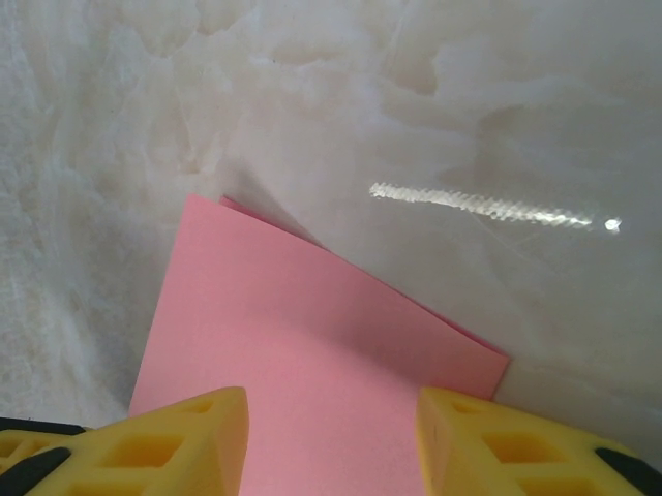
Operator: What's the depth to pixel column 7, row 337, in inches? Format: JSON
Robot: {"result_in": 13.3}
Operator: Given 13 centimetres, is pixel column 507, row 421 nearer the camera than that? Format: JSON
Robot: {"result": true}
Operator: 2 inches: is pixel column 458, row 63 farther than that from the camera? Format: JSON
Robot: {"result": true}
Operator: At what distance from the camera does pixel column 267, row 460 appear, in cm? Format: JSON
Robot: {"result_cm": 13.1}
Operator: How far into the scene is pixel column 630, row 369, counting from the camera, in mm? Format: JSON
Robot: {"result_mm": 68}
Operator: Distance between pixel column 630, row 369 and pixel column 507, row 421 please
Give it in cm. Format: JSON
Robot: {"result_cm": 2.2}
